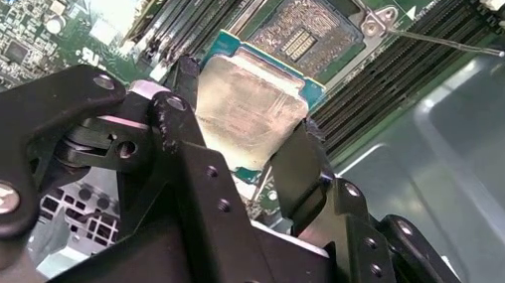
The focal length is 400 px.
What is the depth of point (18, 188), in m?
0.06
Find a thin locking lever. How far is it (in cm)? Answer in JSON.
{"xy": [446, 42], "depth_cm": 23.3}
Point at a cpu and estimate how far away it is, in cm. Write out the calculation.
Position in the image: (248, 107)
Opposite edges: (198, 81), (289, 136)
Span in the image = √((289 - 198)² + (136 - 81)²) = 106 px
True span ≈ 4.1 cm
Distance = focal length × true span / span in the image = 400 × 4.1 / 106 = 15.5 cm
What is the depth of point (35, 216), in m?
0.06
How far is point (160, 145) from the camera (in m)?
0.10
